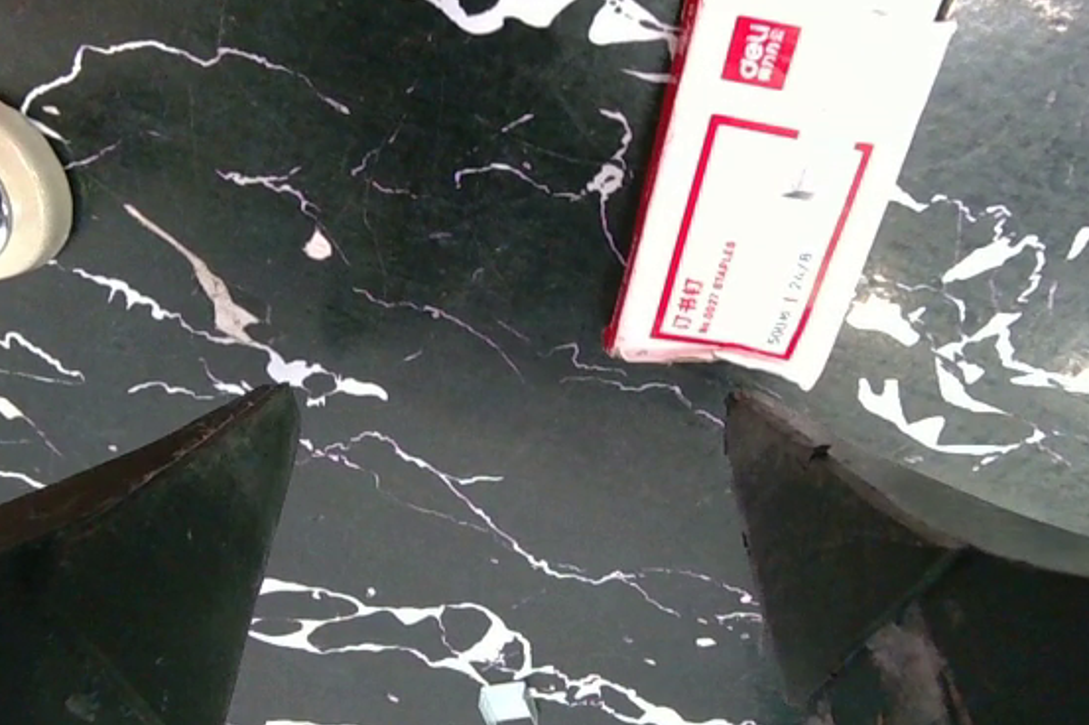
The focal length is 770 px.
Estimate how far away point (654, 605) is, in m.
0.185
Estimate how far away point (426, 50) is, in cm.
13.4
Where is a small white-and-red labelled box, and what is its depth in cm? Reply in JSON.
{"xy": [818, 0], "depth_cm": 11.4}
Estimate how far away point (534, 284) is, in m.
0.151
